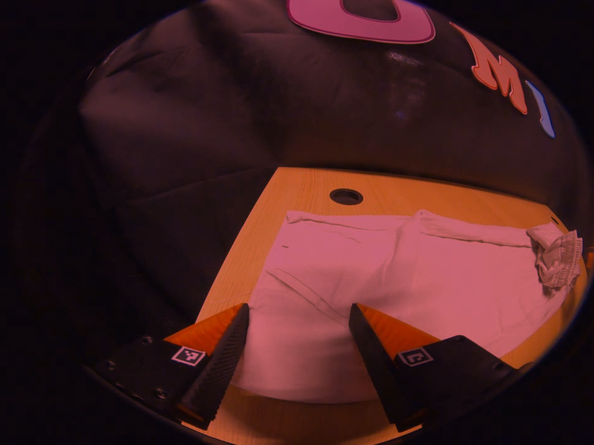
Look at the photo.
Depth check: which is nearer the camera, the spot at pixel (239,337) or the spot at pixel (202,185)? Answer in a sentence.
The spot at pixel (239,337) sits closer.
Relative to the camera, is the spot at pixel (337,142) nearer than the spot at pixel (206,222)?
yes
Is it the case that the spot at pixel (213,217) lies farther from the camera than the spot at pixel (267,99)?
yes
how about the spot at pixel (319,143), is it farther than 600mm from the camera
no
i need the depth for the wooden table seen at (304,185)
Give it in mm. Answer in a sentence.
It's roughly 356mm from the lens.
